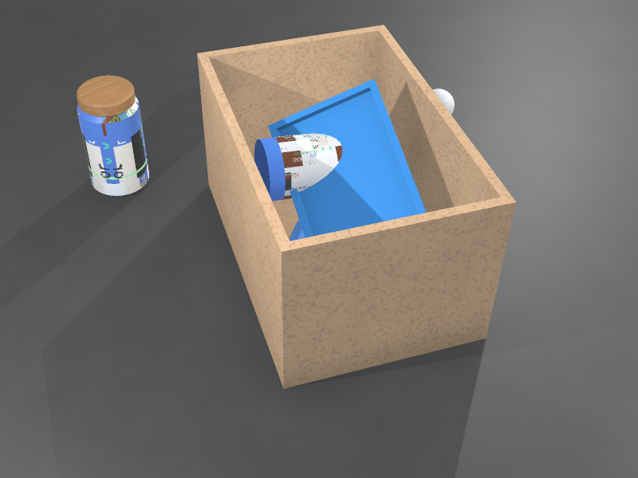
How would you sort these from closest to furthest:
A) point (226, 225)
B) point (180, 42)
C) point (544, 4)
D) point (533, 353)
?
point (533, 353)
point (226, 225)
point (180, 42)
point (544, 4)

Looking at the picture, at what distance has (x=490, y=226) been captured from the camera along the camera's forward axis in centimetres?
73.2

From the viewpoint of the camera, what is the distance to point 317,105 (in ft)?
2.80

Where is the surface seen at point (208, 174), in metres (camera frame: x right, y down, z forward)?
(-0.123, -0.072, 0.981)

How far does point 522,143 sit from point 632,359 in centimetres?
33.7

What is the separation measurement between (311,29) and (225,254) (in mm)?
470

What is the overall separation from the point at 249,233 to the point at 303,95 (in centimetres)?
21.3

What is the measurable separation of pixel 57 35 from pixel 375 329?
716mm

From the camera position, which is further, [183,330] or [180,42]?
[180,42]

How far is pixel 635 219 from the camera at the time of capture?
3.170 ft

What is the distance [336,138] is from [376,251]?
17.8 cm

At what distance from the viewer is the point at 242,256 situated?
86.4cm

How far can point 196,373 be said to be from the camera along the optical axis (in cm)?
80.1

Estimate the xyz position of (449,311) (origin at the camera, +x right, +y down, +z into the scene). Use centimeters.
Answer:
(11.7, 6.5, 79.1)

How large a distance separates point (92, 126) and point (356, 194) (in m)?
0.29

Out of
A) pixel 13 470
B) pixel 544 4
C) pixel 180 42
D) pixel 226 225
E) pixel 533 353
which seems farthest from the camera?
pixel 544 4

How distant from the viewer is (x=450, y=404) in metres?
0.78

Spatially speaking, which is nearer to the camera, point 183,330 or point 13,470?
point 13,470

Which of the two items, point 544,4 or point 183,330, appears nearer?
point 183,330

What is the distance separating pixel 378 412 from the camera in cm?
77.3

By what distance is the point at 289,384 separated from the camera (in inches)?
31.03

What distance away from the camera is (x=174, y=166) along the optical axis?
1.02 m

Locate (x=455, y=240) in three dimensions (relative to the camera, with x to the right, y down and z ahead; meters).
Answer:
(0.113, 0.002, 0.730)
